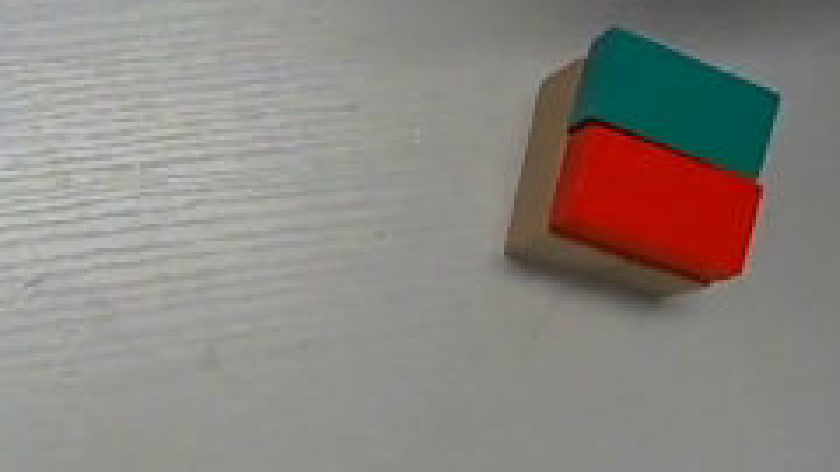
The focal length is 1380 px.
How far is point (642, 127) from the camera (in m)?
0.35
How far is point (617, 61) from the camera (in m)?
0.35
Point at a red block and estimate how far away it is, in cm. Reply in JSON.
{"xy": [645, 204], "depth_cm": 34.7}
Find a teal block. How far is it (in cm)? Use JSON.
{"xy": [645, 89], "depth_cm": 34.7}
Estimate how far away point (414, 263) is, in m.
0.37
